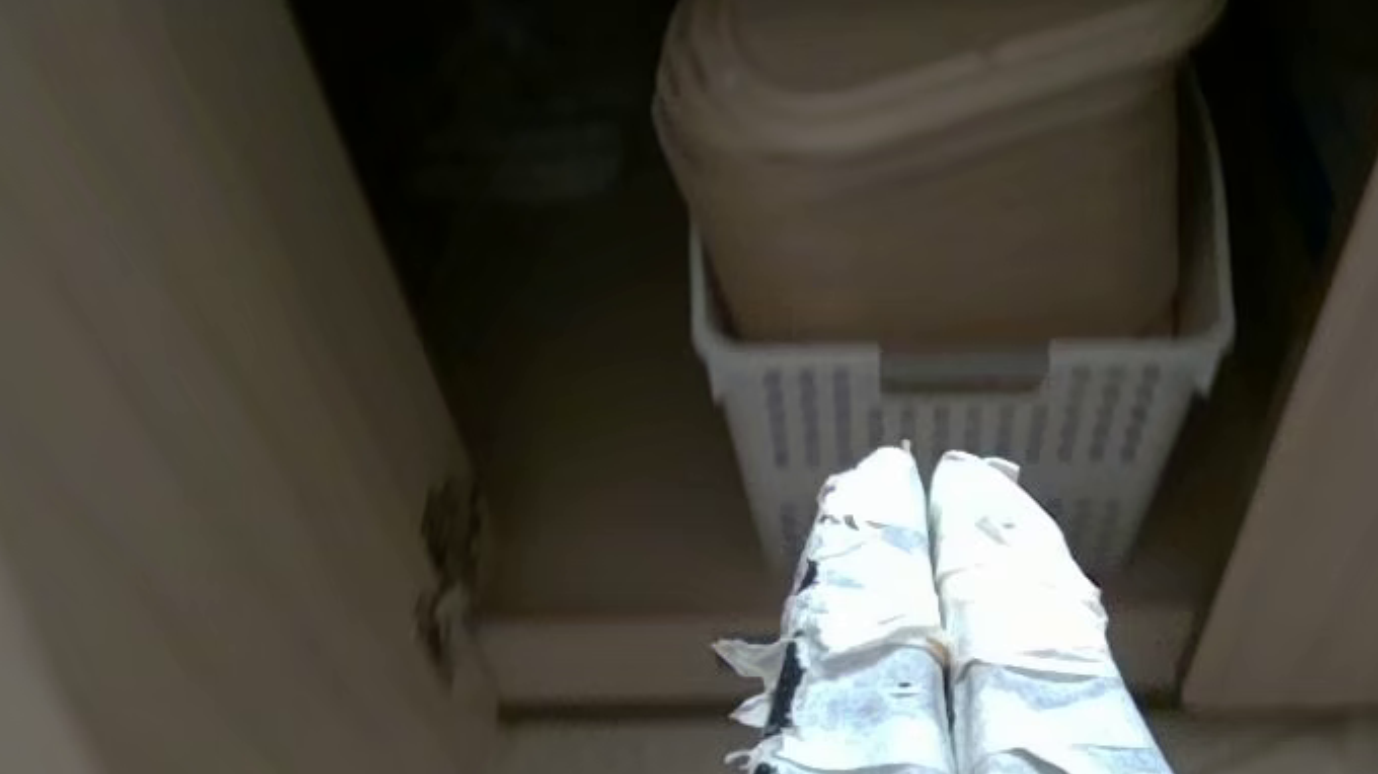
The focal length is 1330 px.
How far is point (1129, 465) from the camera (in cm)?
68.7
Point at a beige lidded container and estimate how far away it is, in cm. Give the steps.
Location: (937, 118)
Edges: (657, 111), (1174, 111)
Size in pixels = 1174 - 657 = 517 px
Physical size ≈ 22.7 cm
Depth = focal length × physical size / size in pixels = 1330 × 22.7 / 517 = 58.4 cm
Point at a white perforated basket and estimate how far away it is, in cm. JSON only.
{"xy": [965, 412], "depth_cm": 65.4}
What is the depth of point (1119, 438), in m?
0.667
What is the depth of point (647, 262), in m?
0.944
